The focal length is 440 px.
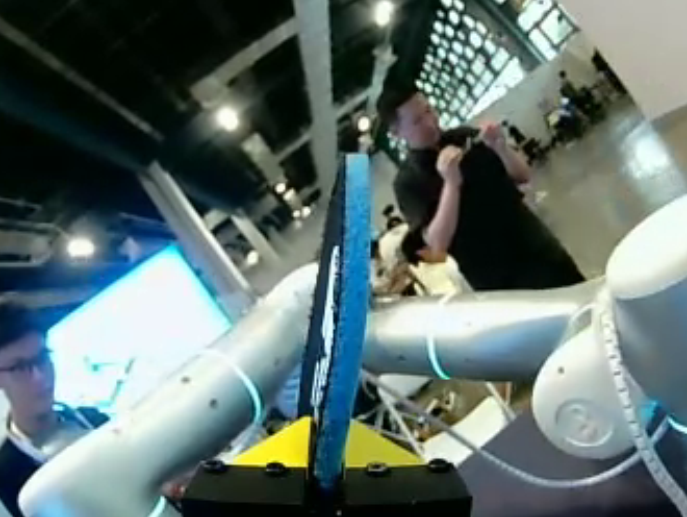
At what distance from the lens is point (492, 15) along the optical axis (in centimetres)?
662.6

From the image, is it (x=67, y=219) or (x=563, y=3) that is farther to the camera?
(x=67, y=219)

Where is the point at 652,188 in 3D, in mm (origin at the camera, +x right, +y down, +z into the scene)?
(2838, -634, 3259)

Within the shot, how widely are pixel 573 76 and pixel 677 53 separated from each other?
2578 millimetres

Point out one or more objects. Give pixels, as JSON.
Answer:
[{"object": "insole", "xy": [338, 299]}]

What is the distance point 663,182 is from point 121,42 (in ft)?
19.883

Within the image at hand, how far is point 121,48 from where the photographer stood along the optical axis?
4482mm

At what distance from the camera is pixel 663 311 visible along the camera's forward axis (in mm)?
173

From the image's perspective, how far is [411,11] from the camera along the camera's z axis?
729.9 centimetres

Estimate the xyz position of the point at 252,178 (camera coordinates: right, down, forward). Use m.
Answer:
(-1.684, -1.498, 7.976)

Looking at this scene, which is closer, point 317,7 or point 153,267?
point 153,267

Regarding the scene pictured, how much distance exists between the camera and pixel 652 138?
4.254 m

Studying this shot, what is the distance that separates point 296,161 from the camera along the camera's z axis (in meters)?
8.131

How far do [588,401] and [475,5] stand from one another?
27.155 ft

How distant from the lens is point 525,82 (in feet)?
22.496

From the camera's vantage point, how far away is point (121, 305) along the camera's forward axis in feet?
5.678

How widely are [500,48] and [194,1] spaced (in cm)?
523.2

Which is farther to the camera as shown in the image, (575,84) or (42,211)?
(575,84)
